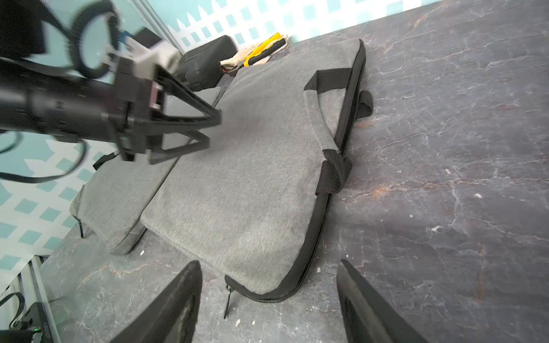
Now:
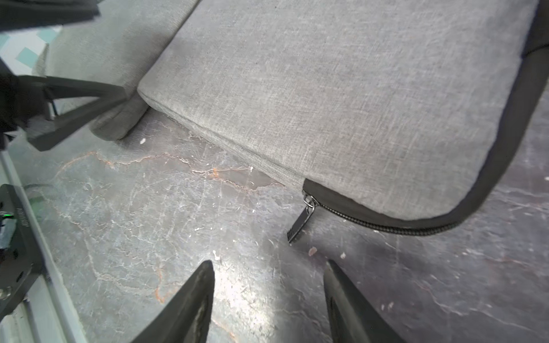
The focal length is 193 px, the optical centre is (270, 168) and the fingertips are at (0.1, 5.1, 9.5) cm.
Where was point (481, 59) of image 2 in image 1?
[295, 201]
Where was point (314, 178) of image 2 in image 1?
[227, 274]
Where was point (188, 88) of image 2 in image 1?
[169, 217]
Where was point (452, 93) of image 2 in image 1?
[284, 219]
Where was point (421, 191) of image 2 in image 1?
[266, 277]
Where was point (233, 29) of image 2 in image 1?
[197, 176]
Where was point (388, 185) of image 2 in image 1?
[254, 275]
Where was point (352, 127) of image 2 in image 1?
[244, 241]
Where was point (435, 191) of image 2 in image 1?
[271, 276]
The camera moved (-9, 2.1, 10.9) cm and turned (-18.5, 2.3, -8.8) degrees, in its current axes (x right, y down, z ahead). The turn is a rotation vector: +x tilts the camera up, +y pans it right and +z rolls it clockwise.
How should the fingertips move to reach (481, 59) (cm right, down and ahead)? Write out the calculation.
Match in image 1: (295, 201)
Lens distortion: small
Without the rotation = (295, 201) rotated by (18.5, -2.3, 8.8) degrees = (287, 141)
Shift in x = 287 - 481 = -194 px
Pixels from centre = 287 - 270 = 17 px
Depth = (focal length * move right - pixels from centre * move ahead) / shift = (193 * (-9) - 17 * 10.9) / (-194) = (-1737 - 185.3) / (-194) = -1922.3 / (-194) = 9.9 cm
Right of the camera: about 10.9 cm
Down from the camera: about -5.2 cm
From the fingertips = (right, down, depth) - fingertips = (10.9, -5.2, 9.9) - (0.1, 5.1, 9.5) = (10.8, -10.3, 0.4) cm
Between the fingers? no
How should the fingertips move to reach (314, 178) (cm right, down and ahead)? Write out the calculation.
Match in image 1: (227, 274)
Lens distortion: small
Without the rotation = (227, 274) rotated by (18.5, -2.3, 8.8) degrees = (214, 197)
Shift in x = 214 - 314 = -100 px
Pixels from centre = 214 - 270 = -56 px
Depth = (focal length * move right - pixels from centre * move ahead) / shift = (193 * (-9) - (-56) * 10.9) / (-100) = (-1737 - (-610.4)) / (-100) = -1126.6 / (-100) = 11.3 cm
Right of the camera = (x - centre x) * depth / focal length = (314 - 270) * 11.3 / 193 = 2.6 cm
Down from the camera = (y - centre y) * depth / focal length = (178 - 168) * 11.3 / 193 = 0.6 cm
From the fingertips = (right, down, depth) - fingertips = (2.6, 0.6, 11.3) - (0.1, 5.1, 9.5) = (2.5, -4.5, 1.8) cm
Between the fingers? no
